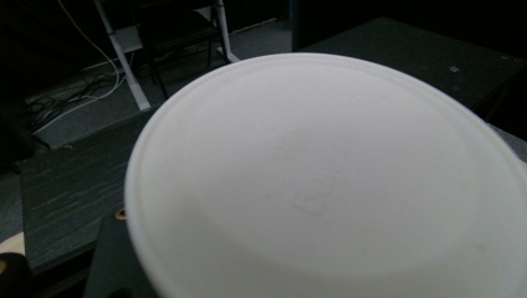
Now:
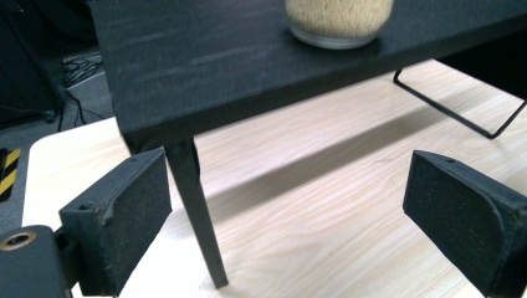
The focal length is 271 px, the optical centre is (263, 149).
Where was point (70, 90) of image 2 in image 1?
[37, 133]
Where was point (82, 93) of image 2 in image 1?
[51, 136]
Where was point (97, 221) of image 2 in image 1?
on the gripper
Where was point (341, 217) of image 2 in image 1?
out of view
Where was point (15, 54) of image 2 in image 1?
out of view
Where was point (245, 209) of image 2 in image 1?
out of view
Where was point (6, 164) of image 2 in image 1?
out of view
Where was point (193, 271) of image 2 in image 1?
out of view
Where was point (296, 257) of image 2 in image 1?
out of view
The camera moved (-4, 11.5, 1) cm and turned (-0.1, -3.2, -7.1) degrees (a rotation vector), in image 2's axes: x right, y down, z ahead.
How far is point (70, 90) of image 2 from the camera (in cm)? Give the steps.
Same point in image 1: (37, 133)
Lens distortion: small
Without the rotation = (37, 133) rotated by (0.1, 3.2, 7.1) degrees = (65, 108)
Parallax in y = 108 - 90 = 18 px
Pixels from centre = 108 - 149 = -41 px
Depth = (focal length × move down - pixels from centre × move ahead) / parallax = (271 × 11.5 - (-41) × 1) / 18 = (3116.5 - (-41)) / 18 = 3157.5 / 18 = 175.4 cm
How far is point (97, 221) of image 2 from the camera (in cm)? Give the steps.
Same point in image 1: it moves with the camera, so can't triangulate
Estimated depth ≈ 6.1 cm
